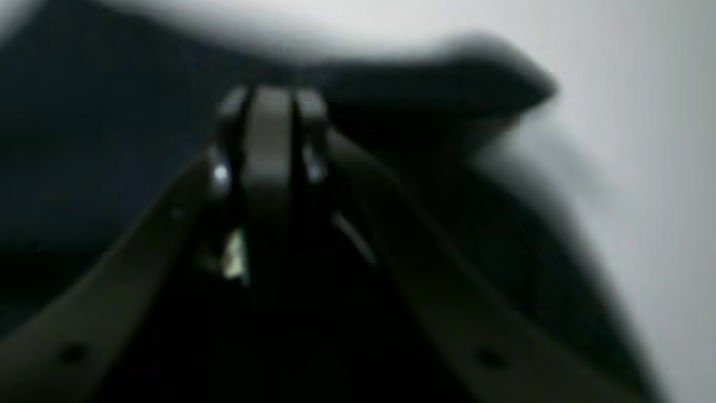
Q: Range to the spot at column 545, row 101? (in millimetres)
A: About 208 mm from the camera.
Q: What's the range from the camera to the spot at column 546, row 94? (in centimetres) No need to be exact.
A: 21 cm, roughly.
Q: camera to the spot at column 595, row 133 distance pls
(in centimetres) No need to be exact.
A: Its depth is about 21 cm.
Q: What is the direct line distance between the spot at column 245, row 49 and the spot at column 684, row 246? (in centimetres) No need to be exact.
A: Somewhere around 18 cm.
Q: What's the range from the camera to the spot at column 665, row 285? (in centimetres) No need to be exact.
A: The camera is 21 cm from the spot at column 665, row 285.
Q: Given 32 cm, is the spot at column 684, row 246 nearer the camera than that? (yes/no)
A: Yes.
